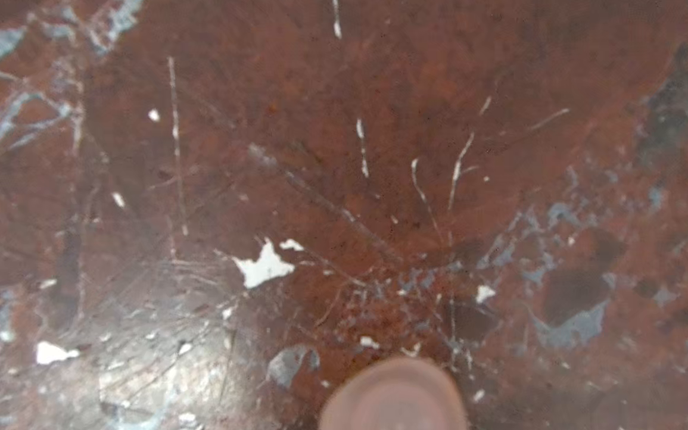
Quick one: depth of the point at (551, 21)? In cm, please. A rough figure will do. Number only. 8
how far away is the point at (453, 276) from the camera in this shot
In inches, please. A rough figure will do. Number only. 4
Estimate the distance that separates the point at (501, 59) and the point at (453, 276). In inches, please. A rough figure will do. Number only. 2
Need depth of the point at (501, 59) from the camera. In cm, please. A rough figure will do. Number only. 8
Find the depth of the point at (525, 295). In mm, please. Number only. 94
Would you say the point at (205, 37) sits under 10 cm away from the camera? yes
